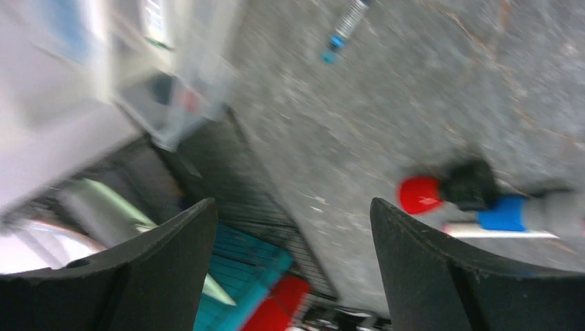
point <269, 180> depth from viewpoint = 44 centimetres
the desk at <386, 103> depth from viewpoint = 26 centimetres
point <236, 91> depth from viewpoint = 37 centimetres
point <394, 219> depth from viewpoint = 11 centimetres
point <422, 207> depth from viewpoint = 26 centimetres
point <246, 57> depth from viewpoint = 32 centimetres
